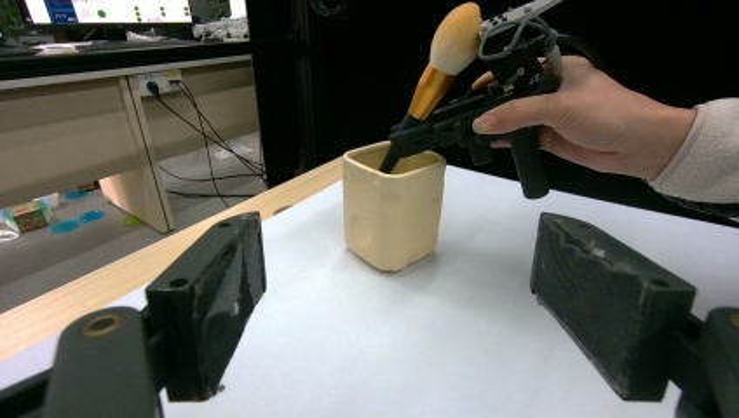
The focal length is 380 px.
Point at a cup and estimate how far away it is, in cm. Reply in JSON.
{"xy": [391, 201], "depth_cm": 33.8}
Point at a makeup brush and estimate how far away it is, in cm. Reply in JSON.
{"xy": [455, 42], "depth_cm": 31.6}
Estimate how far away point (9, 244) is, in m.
1.557
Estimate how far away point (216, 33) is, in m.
1.683
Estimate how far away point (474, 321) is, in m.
0.331
